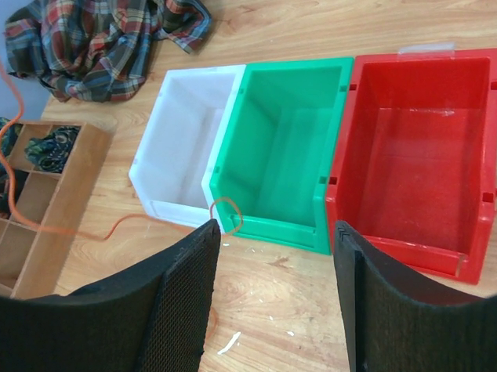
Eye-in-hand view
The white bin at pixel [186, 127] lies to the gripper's left.
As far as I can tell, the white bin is 17.6 inches from the camera.
